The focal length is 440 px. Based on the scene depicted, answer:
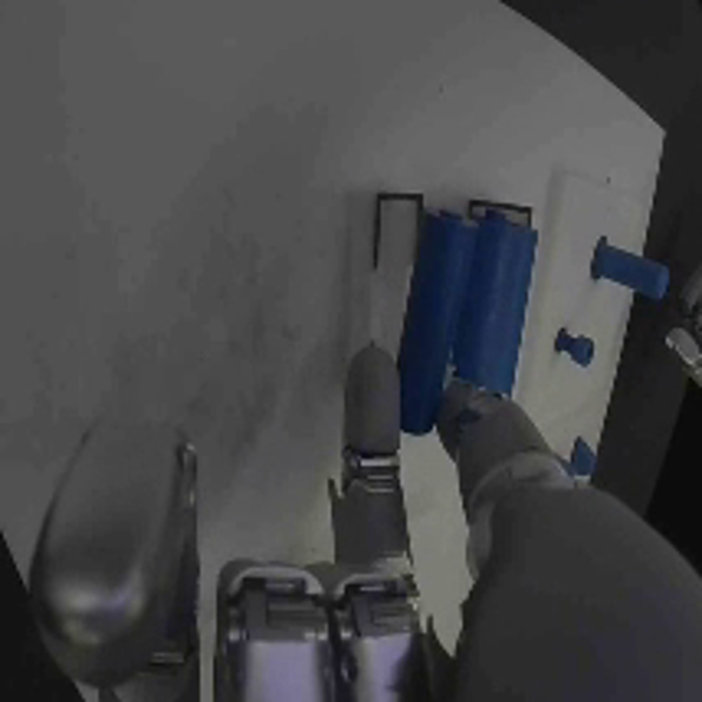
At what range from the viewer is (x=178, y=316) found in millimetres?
121

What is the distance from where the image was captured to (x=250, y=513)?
146 millimetres

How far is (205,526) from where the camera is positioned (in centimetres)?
13.6

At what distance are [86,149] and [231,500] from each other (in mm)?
93

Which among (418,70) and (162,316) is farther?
(418,70)

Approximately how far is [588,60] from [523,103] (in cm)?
6.8

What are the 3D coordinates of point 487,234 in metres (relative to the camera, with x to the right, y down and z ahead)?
(0.046, -0.035, 0.154)

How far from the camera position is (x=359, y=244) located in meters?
0.15

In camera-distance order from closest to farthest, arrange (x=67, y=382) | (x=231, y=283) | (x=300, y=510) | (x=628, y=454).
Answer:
(x=67, y=382) < (x=231, y=283) < (x=300, y=510) < (x=628, y=454)

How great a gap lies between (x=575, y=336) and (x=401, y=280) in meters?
0.13

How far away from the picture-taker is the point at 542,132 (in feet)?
0.65

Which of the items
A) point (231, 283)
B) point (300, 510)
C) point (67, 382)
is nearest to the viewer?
point (67, 382)

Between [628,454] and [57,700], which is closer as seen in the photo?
[57,700]

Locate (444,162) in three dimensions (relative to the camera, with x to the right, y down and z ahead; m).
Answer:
(0.033, -0.059, 0.166)

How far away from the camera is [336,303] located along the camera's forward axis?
152 millimetres

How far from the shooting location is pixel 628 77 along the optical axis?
0.783 feet

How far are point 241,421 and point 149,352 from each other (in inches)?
1.36

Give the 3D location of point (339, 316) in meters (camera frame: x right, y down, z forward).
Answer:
(-0.004, -0.009, 0.154)

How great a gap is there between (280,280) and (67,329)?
61 millimetres

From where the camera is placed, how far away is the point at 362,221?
15.1cm

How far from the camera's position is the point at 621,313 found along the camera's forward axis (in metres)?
0.30

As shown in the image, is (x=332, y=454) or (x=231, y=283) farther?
(x=332, y=454)

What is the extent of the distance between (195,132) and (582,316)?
23.1cm
